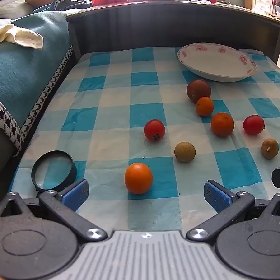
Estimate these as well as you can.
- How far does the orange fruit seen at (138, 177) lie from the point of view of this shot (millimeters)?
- 177 mm.
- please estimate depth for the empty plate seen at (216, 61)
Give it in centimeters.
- 37.5 cm.
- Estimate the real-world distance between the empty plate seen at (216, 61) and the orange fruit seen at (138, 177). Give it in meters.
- 0.351 m.
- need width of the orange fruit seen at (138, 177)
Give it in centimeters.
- 3.0 cm.
